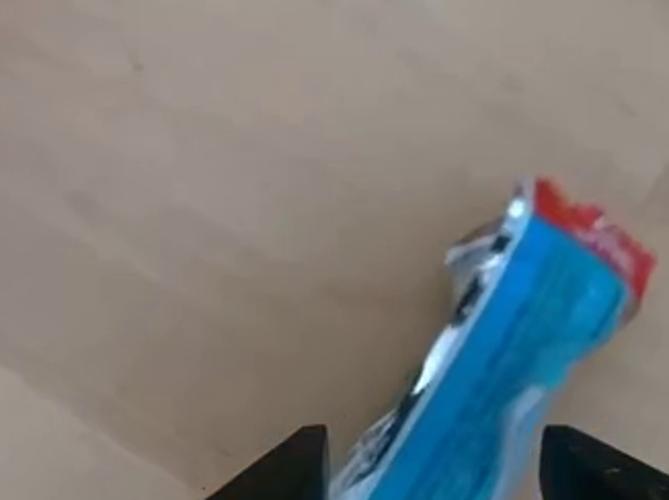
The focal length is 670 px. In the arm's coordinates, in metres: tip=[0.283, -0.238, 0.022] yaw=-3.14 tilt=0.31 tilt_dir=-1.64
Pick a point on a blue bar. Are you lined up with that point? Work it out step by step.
Blue bar: pixel (483, 408)
Where the gripper would land: (438, 452)
Offset right in the image ≈ 0.005 m
Offset up in the image ≈ 0.009 m
Image right, in the arm's axes = (cos(yaw), sin(yaw)) = (cos(-3.14), sin(-3.14)) = (-1.000, -0.002)
Image up, in the arm's axes = (-sin(yaw), cos(yaw)) = (0.002, -1.000)
Move = offset right * image right + offset up * image up = 0.005 * (-1.000, -0.002) + 0.009 * (0.002, -1.000) = (-0.005, -0.009) m
New position = tip + move = (0.283, -0.238) + (-0.005, -0.009) = (0.278, -0.247) m
Distance to move = sqrt((-0.005)^2 + (-0.009)^2) = 0.010 m
Lined up (within 0.02 m)? 0.010 < 0.02, so yes
